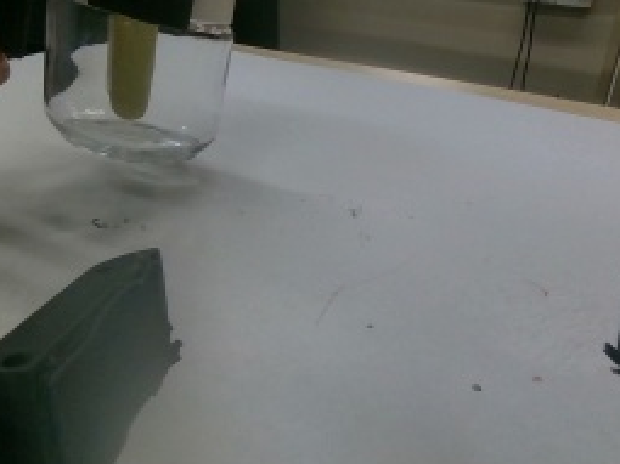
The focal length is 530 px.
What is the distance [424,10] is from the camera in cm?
148.6

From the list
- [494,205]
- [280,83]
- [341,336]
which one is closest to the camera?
[341,336]

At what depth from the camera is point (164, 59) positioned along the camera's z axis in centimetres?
24.9

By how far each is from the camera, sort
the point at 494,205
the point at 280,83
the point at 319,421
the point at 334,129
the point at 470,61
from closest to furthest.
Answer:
the point at 319,421 < the point at 494,205 < the point at 334,129 < the point at 280,83 < the point at 470,61

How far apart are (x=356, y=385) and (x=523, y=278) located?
3.76 inches

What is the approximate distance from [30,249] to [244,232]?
0.101m

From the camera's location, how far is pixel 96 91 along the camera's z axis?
0.829 ft

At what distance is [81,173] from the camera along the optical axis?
1.079 ft

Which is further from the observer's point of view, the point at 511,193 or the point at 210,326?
the point at 511,193

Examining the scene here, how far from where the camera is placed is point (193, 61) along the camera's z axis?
0.844ft

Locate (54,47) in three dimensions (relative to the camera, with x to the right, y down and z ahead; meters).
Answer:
(-0.115, -0.084, 0.248)

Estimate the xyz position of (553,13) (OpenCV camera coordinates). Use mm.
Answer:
(635, -571, 1336)

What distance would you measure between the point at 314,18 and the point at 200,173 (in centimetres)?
148.6

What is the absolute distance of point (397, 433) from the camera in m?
0.162

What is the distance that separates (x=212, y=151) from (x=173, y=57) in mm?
104

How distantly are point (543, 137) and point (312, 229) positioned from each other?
0.197 m

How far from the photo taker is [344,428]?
165mm

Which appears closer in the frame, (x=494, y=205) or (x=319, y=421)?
(x=319, y=421)

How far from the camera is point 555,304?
0.688 feet

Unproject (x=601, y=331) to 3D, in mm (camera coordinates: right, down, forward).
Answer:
(112, 38, 195)

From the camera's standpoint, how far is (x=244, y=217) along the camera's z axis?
0.278 m

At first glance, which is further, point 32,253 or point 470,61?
point 470,61

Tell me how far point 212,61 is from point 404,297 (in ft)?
0.491
